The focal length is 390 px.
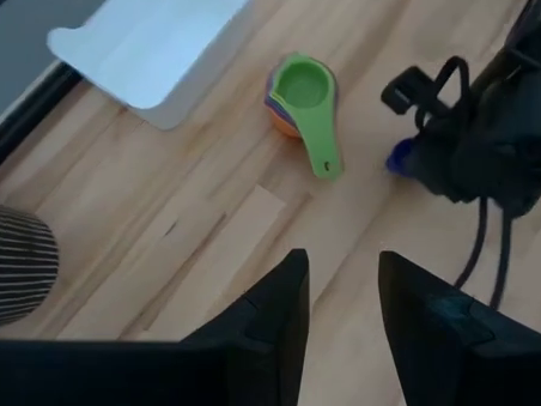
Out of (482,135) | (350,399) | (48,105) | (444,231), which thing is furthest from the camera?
(48,105)

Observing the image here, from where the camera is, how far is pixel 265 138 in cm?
48.0

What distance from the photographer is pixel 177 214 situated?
0.465m

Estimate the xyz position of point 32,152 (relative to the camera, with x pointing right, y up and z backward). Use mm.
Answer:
(-275, 59, -484)

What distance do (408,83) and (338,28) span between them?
182 millimetres

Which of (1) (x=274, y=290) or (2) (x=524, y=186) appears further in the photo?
(2) (x=524, y=186)

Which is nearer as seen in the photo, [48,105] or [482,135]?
[482,135]

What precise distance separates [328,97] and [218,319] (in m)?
0.377

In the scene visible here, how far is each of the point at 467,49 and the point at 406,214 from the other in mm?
249

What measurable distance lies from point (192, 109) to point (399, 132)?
25.9 cm

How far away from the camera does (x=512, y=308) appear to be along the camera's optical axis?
0.432 m

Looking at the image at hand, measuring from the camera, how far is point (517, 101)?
237mm

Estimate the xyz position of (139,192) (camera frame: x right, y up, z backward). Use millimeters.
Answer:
(-150, 13, -471)

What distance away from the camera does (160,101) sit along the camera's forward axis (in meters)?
0.407

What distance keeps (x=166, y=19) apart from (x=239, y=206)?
0.260m

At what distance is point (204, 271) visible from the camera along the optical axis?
45.1cm

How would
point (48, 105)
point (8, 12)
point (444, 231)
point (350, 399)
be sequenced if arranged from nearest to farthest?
point (350, 399)
point (444, 231)
point (48, 105)
point (8, 12)

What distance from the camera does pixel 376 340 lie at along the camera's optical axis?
0.430m

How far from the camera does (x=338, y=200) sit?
1.517 feet

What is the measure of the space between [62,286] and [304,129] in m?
0.316

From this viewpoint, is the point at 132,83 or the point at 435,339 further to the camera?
the point at 132,83

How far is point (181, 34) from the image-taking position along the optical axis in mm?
506

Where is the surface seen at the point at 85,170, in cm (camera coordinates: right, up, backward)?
(-21.3, 3.8, -47.8)
